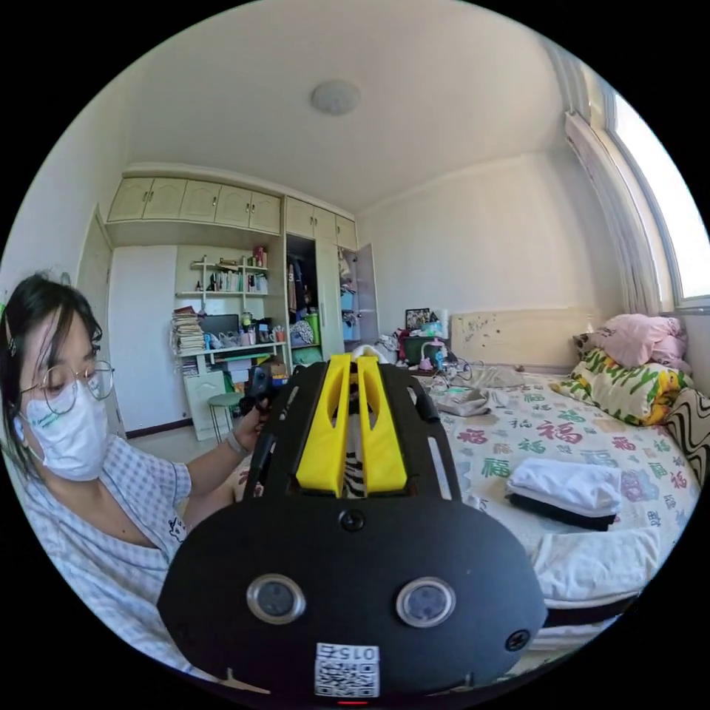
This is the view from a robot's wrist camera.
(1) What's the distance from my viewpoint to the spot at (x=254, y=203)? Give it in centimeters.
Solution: 223.4 centimeters.
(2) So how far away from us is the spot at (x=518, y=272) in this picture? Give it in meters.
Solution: 1.926 meters.
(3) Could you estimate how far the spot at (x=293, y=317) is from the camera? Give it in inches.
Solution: 117.4 inches.
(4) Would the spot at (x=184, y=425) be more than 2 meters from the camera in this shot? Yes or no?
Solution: Yes.
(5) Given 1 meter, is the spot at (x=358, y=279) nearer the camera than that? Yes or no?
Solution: No.
